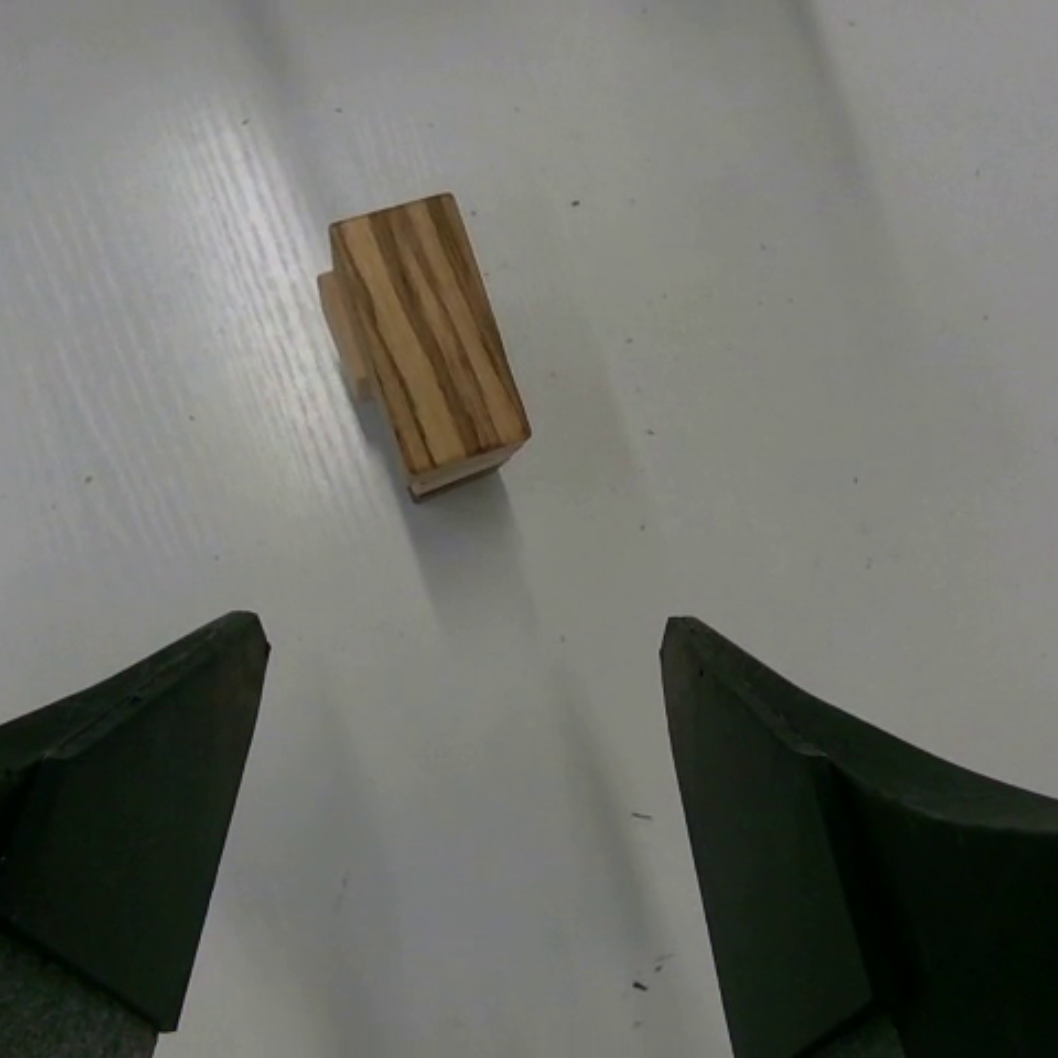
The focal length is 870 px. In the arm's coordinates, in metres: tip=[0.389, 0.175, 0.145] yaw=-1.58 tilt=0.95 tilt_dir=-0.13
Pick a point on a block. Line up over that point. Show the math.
Block: at (408, 309)
Where the gripper would land: (413, 611)
Gap right in the image ≈ -0.007 m
Gap up in the image ≈ 0.070 m
Image right, in the arm's axes = (cos(yaw), sin(yaw)) = (cos(-1.58), sin(-1.58)) = (-0.009, -1.000)
Image up, in the arm's axes = (-sin(yaw), cos(yaw)) = (1.000, -0.009)
Move = gap right × image right + gap up × image up = -0.007 × (-0.009, -1.000) + 0.070 × (1.000, -0.009) = (0.070, 0.006) m
New position = tip + move = (0.389, 0.175) + (0.070, 0.006) = (0.459, 0.181) m
Distance to move = √(0.070² + 0.006²) = 0.070 m
Lined up before the move (within 0.02 m)? 0.070 ≥ 0.02, so no
